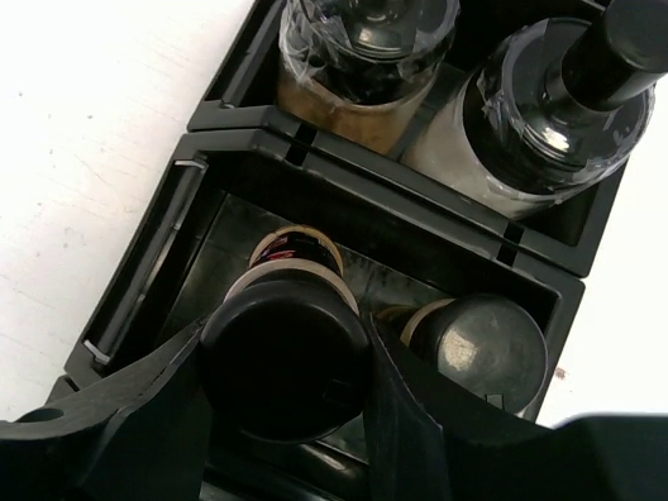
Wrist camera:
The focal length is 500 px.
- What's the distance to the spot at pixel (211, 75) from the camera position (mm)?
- 269 mm.
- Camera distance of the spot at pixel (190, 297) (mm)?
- 247 mm.
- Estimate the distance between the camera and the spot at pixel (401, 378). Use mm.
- 95 mm.
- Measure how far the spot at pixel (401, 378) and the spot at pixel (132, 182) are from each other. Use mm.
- 206 mm.
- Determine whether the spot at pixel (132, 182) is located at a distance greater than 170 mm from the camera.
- Yep.
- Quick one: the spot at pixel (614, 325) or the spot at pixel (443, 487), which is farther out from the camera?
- The spot at pixel (614, 325).
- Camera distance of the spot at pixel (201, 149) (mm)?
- 210 mm.
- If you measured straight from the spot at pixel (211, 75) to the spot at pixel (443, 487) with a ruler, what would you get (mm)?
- 258 mm.
